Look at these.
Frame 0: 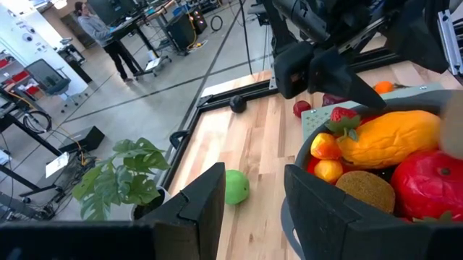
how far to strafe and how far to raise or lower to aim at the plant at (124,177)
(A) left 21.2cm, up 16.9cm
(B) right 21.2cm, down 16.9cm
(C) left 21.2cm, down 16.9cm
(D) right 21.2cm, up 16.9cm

C

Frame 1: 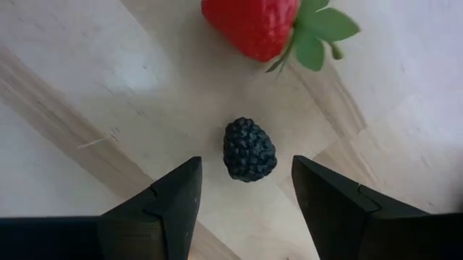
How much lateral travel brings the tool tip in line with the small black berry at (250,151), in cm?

Left 0.2cm

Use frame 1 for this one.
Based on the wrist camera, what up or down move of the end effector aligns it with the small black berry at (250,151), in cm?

Up 1.3cm

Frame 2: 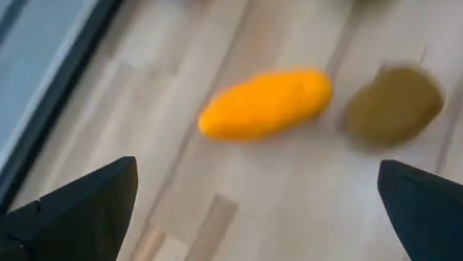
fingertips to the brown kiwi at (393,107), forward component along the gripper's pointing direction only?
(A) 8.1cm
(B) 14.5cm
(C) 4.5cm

B

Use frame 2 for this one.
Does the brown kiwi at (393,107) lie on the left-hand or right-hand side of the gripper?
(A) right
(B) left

A

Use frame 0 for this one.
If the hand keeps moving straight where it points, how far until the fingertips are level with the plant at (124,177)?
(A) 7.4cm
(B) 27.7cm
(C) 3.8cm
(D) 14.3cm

B

